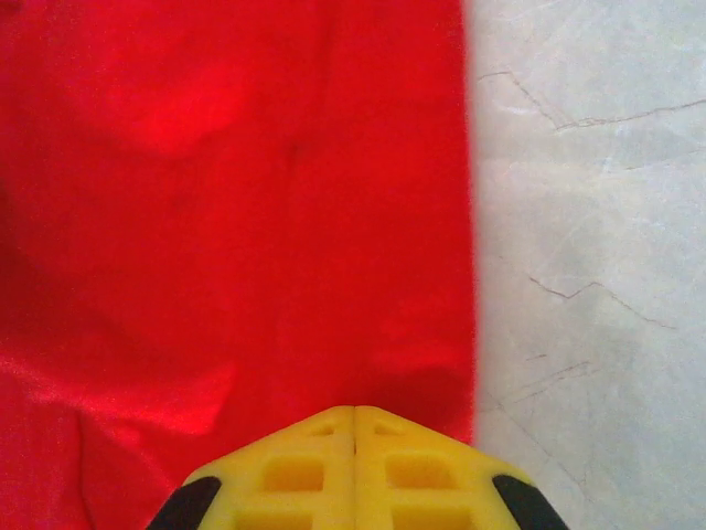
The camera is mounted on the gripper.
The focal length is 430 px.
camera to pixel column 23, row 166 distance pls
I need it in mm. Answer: It's roughly 137 millimetres from the lens.
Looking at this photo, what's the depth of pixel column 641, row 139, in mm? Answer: Estimated at 94 millimetres.
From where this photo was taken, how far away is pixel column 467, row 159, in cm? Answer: 10.6 centimetres from the camera.
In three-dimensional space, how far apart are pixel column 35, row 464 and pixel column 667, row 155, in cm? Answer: My estimate is 20.0 centimetres.
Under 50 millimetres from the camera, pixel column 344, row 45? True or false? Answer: false
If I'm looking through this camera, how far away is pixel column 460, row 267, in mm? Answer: Looks like 104 millimetres.
